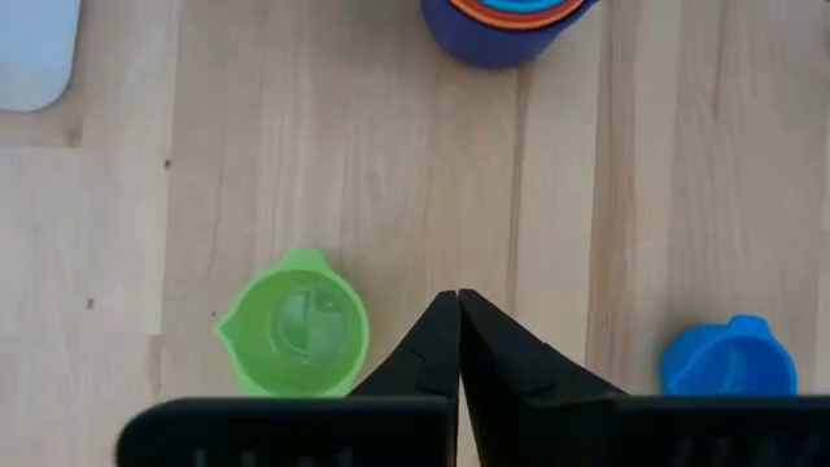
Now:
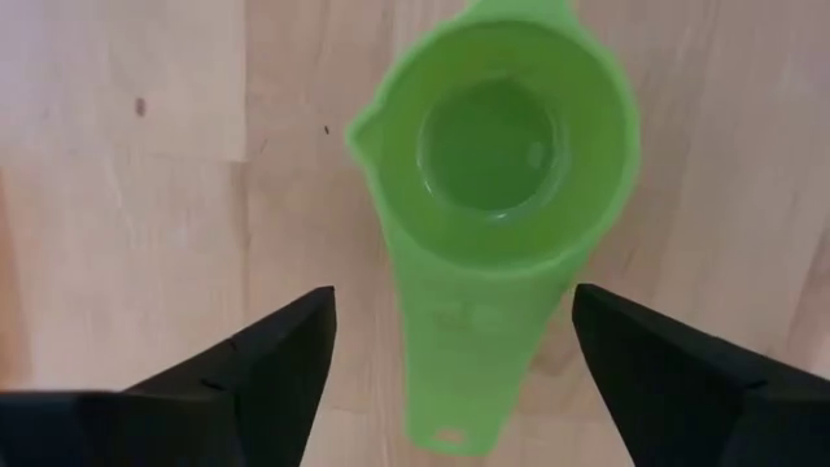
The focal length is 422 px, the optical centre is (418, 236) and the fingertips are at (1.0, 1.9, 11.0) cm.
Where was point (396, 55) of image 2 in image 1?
[256, 267]
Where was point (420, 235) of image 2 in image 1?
[261, 379]
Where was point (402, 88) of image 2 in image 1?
[250, 298]
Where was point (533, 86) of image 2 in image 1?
[329, 289]
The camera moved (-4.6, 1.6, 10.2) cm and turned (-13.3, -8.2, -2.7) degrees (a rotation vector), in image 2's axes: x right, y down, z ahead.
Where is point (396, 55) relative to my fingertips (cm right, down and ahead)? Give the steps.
Match in image 1: (256, 267)
Lens distortion: small
With the camera's turn undone = (256, 267) rotated by (13.3, 8.2, 2.7) degrees = (322, 163)
Shift in y = 163 - 55 = 108 px
Pixels from centre = 163 - 236 = -73 px
Depth = (focal length × move down - pixels from centre × move ahead) / shift = (422 × 1.6 - (-73) × 10.2) / 108 = (675.2 - (-744.6)) / 108 = 1419.8 / 108 = 13.1 cm
Right of the camera = (x - centre x) × depth / focal length = (396 - 418) × 13.1 / 422 = -0.7 cm
Down from the camera = (y - centre y) × depth / focal length = (55 - 236) × 13.1 / 422 = -5.6 cm
From the fingertips = (right, down, depth) - fingertips = (-0.7, -5.6, 13.1) - (1.0, 1.9, 11.0) = (-1.7, -7.5, 2.1) cm
Between the fingers? no
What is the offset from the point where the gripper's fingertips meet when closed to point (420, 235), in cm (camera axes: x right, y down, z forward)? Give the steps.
Match in image 1: (261, 379)
Lens distortion: small
With the camera's turn undone = (261, 379) rotated by (13.3, 8.2, 2.7) degrees = (329, 267)
Shift in x = 329 - 420 = -91 px
Pixels from centre = 329 - 418 = -89 px
Depth = (focal length × move right - pixels from centre × move ahead) / shift = (422 × (-4.6) - (-89) × 10.2) / (-91) = (-1941.2 - (-907.8)) / (-91) = -1033.4 / (-91) = 11.4 cm
Right of the camera = (x - centre x) × depth / focal length = (420 - 418) × 11.4 / 422 = 0.1 cm
Down from the camera = (y - centre y) × depth / focal length = (235 - 236) × 11.4 / 422 = 0.0 cm
From the fingertips = (right, down, depth) - fingertips = (0.1, 0.0, 11.4) - (1.0, 1.9, 11.0) = (-0.9, -1.9, 0.4) cm
Between the fingers? maybe
